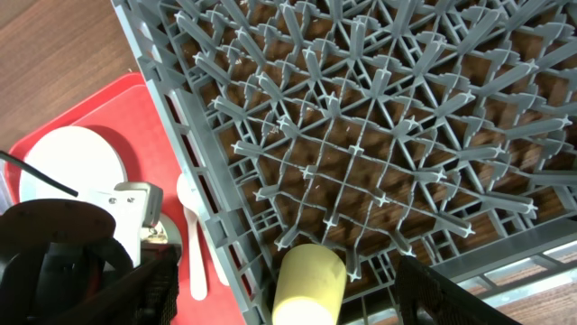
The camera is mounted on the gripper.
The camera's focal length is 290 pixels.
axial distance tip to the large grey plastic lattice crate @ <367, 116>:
10.5 inches.
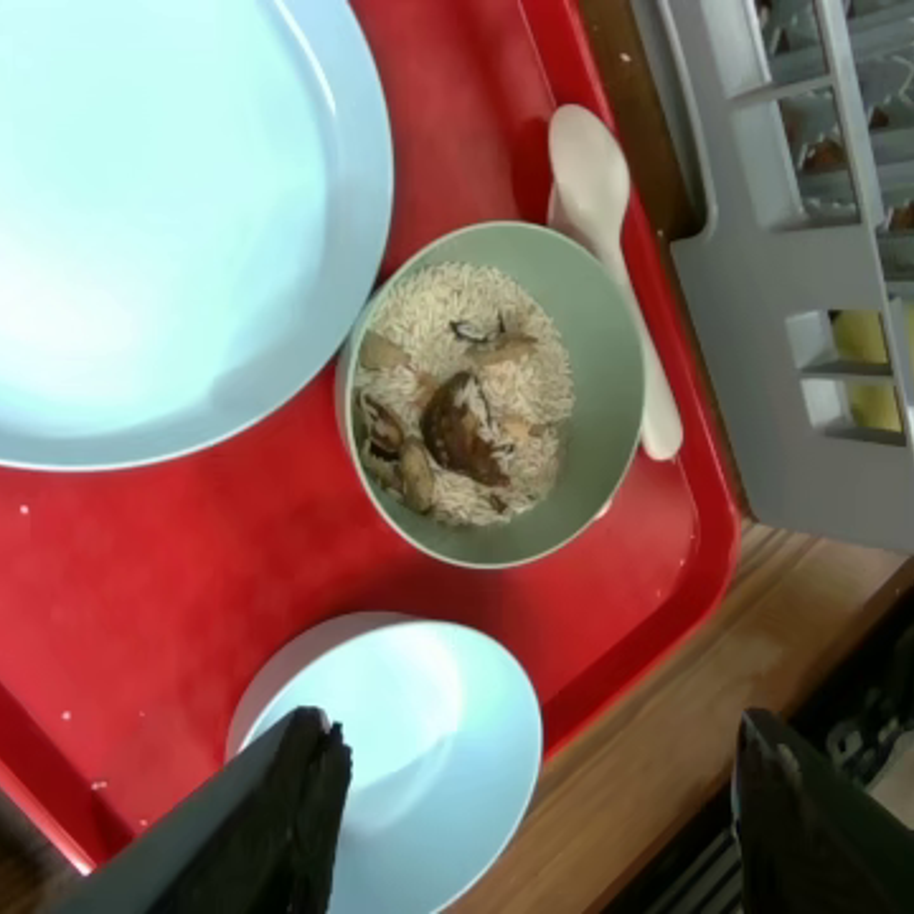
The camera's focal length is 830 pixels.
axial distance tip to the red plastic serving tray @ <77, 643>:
5.6 inches.
